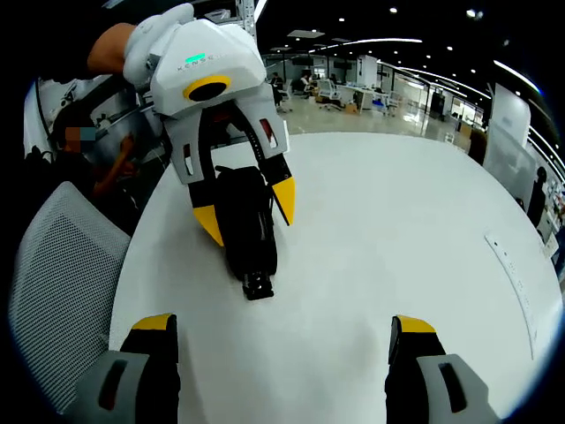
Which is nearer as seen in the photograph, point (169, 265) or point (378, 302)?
point (378, 302)

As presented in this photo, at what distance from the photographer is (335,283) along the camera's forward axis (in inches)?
6.54

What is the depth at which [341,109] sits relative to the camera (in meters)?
3.720

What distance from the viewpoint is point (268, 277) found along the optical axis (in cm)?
16.1

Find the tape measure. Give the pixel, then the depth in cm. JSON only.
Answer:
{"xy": [245, 225], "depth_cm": 14.3}

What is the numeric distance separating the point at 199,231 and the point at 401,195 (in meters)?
0.298

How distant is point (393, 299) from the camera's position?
0.146 metres

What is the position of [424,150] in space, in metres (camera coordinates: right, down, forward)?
(0.411, -0.219, 0.402)

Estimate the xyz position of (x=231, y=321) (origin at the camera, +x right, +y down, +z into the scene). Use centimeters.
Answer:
(-4.6, 8.5, 14.6)

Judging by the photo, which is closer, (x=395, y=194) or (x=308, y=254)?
(x=308, y=254)

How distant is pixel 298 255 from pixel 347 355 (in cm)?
11.0

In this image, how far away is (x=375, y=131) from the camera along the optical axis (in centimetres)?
285.0

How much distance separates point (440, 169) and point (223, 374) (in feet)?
1.785

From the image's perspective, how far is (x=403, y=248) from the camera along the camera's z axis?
0.605 ft

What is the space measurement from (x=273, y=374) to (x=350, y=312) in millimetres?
85

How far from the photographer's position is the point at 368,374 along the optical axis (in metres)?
0.103

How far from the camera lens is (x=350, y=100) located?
3509mm

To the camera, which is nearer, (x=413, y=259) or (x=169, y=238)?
(x=413, y=259)
